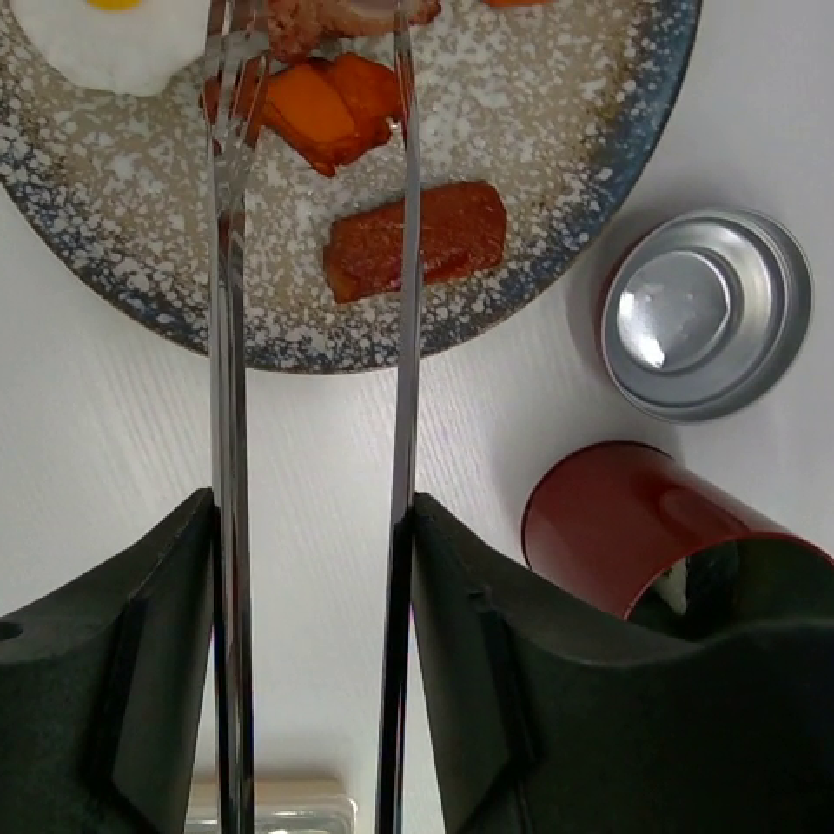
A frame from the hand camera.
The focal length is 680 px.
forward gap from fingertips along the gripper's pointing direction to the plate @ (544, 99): 18.6 centimeters
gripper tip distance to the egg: 19.3 centimeters
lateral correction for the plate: right
